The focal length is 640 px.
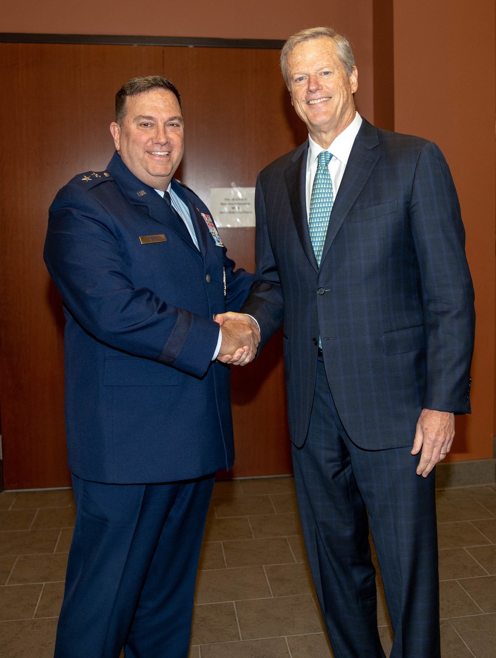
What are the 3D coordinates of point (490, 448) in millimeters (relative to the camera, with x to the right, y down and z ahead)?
(1461, 721, 3848)

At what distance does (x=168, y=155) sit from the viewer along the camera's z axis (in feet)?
6.40

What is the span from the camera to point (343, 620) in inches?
79.0

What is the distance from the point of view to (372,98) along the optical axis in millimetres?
3885

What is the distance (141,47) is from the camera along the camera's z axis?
3693mm

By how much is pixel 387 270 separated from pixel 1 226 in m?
2.70

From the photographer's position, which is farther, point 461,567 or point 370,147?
point 461,567

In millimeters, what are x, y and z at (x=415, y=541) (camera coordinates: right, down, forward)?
(472, 597, 1797)

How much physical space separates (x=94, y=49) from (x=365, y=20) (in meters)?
1.61

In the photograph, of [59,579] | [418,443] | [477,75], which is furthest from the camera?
[477,75]

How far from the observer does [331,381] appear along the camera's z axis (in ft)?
6.06

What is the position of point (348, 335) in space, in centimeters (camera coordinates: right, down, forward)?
(29, 2, 183)

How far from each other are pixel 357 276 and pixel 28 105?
2691 mm

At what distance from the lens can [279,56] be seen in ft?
12.4

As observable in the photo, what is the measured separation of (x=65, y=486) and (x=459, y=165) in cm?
302

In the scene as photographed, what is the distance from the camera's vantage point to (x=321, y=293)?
1.85 meters

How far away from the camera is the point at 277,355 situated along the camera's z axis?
4012 mm

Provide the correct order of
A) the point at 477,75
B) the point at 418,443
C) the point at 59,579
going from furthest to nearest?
the point at 477,75, the point at 59,579, the point at 418,443

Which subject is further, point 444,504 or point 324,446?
point 444,504

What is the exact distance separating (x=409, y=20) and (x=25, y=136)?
2.25 metres

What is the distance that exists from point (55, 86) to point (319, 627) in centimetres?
314

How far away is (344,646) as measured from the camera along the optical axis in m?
2.02
